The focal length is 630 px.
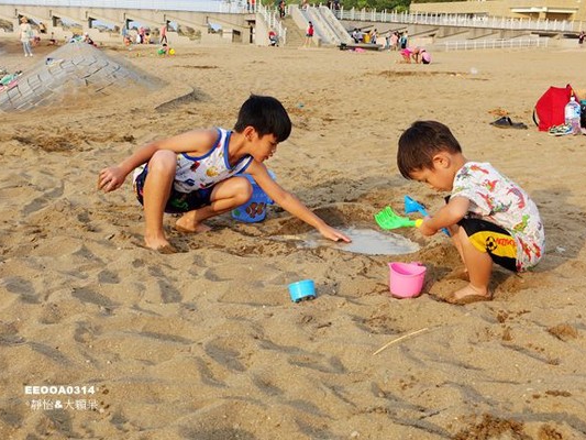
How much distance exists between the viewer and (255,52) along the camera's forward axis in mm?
27708

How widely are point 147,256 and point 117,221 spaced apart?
2.74ft

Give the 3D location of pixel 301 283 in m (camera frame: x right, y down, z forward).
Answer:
(0.04, 0.31, 3.09)

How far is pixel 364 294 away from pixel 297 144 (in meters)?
4.08

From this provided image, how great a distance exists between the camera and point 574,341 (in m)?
2.66

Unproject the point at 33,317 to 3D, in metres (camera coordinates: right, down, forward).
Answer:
(-1.16, 0.44, 2.83)

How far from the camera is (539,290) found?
317 cm

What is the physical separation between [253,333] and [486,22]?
4420cm

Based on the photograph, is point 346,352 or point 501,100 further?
point 501,100

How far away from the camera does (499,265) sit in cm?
347

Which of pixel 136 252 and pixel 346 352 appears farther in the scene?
pixel 136 252

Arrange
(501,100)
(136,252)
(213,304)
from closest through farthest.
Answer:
(213,304)
(136,252)
(501,100)

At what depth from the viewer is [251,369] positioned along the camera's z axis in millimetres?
2463

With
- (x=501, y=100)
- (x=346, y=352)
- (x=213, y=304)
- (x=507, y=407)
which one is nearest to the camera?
(x=507, y=407)

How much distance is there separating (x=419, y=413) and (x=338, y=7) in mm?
45989

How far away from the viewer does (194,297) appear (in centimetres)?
314

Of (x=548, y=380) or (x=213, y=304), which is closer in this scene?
(x=548, y=380)

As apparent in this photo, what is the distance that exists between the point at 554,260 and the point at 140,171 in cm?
264

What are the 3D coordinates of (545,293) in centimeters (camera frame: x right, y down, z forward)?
(126, 36, 313)

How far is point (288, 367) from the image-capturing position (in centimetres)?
244

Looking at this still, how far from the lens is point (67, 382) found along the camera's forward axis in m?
2.34

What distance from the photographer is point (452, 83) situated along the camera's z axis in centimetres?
1330

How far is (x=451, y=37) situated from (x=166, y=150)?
42.5 m
